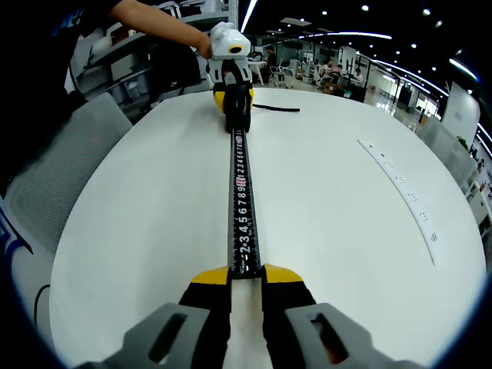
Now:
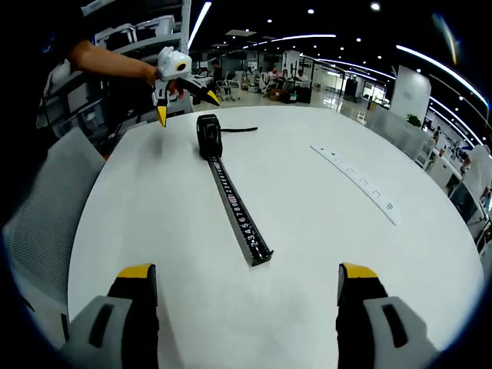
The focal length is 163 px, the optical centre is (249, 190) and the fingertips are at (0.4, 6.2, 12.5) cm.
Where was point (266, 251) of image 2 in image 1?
[256, 265]
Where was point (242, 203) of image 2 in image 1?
[251, 189]
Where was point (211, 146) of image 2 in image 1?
[236, 117]
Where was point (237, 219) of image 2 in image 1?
[235, 209]
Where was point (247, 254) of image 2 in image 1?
[230, 260]
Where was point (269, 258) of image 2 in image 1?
[258, 275]
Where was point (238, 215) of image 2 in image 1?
[240, 204]
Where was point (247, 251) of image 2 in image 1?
[231, 257]
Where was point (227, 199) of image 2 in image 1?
[234, 180]
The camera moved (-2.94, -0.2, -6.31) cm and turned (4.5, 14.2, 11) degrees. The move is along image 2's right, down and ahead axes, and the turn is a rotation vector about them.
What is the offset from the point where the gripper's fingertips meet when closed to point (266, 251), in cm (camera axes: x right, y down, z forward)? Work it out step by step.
Same point in image 1: (256, 265)
Lens distortion: small
Corrected for the turn = (256, 265) rotated by (-4.5, -14.2, -11) degrees = (231, 283)
Shift in x = 231 - 266 = -35 px
Pixels from centre = 231 - 249 = -18 px
Depth = (focal length * move right - pixels from centre * move ahead) / shift = (163 * (-2.94) - (-18) * (-6.31)) / (-35) = (-479.22 - 113.58) / (-35) = -592.8 / (-35) = 16.9 cm
Right of the camera: about 1.9 cm
Down from the camera: about 6.7 cm
From the fingertips = (right, down, depth) - fingertips = (1.9, 6.7, 16.9) - (0.4, 6.2, 12.5) = (1.5, 0.5, 4.4) cm
Between the fingers? no
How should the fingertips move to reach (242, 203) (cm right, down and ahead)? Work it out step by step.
Same point in image 1: (251, 189)
Lens distortion: small
Corrected for the turn = (251, 189) rotated by (-4.5, -14.2, -11) degrees = (211, 206)
Shift in x = 211 - 242 = -31 px
Pixels from centre = 211 - 249 = -38 px
Depth = (focal length * move right - pixels from centre * move ahead) / shift = (163 * (-2.94) - (-38) * (-6.31)) / (-31) = (-479.22 - 239.78) / (-31) = -719 / (-31) = 23.2 cm
Right of the camera = (x - centre x) * depth / focal length = (242 - 249) * 23.2 / 163 = -1.0 cm
Down from the camera = (y - centre y) * depth / focal length = (203 - 190) * 23.2 / 163 = 1.9 cm
From the fingertips = (right, down, depth) - fingertips = (-1.0, 1.9, 23.2) - (0.4, 6.2, 12.5) = (-1.4, -4.3, 10.7) cm
Between the fingers? no
